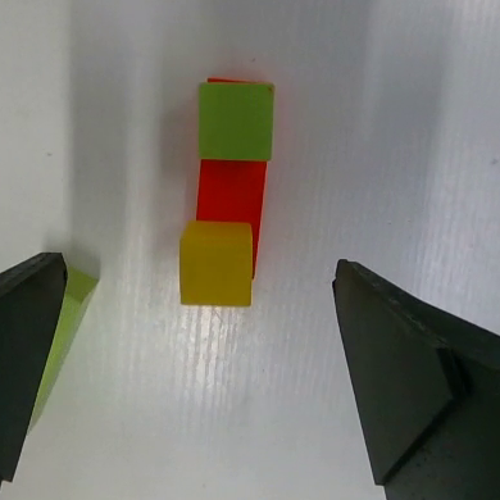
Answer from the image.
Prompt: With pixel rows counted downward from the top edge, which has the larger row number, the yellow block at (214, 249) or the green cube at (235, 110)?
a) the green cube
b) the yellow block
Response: b

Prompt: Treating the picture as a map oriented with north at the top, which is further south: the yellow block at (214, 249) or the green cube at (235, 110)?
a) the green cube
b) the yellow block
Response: b

